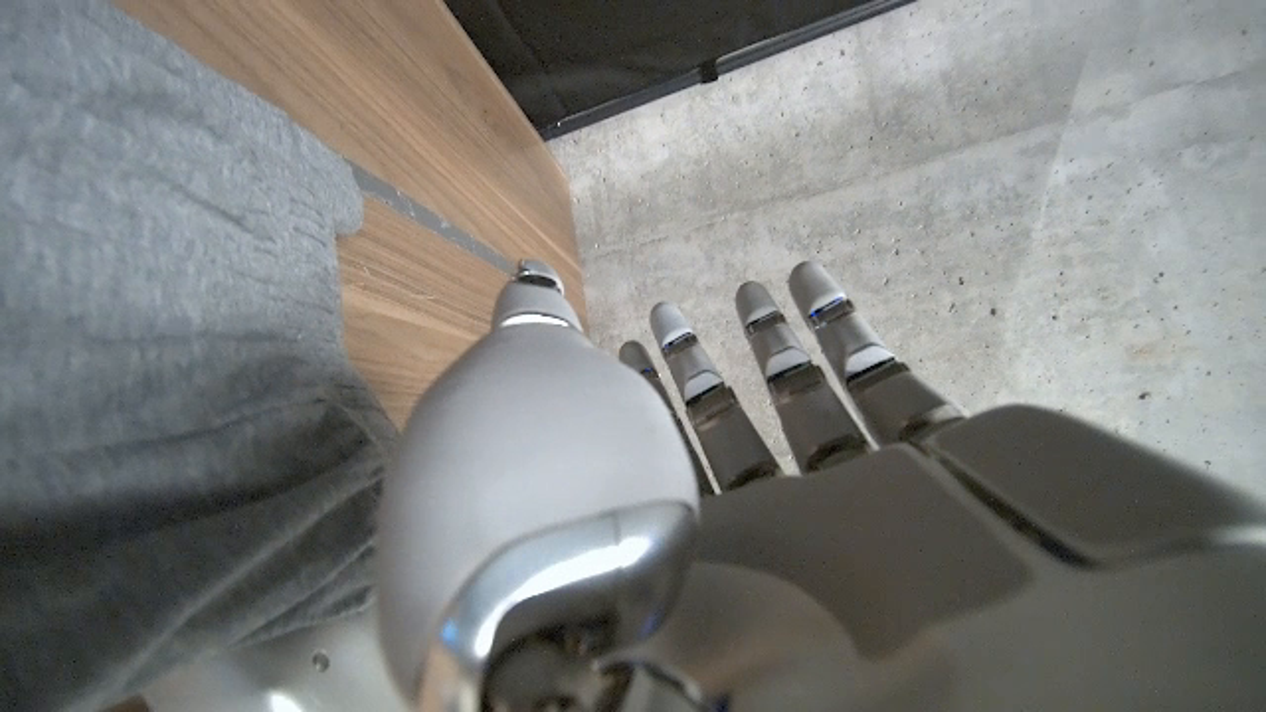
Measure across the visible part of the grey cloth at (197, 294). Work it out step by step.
True size ≈ 22.9 cm
Edges: (197, 64), (197, 657)
Size in pixels = 657 - 64 = 593 px
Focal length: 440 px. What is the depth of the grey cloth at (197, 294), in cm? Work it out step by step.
Depth = focal length × true size / size in pixels = 440 × 22.9 / 593 = 17.0 cm
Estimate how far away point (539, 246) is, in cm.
59.6
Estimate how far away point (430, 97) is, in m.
0.400
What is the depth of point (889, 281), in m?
0.653
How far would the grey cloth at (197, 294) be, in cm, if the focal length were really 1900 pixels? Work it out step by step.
Depth = focal length × true size / size in pixels = 1900 × 22.9 / 593 = 73.4 cm
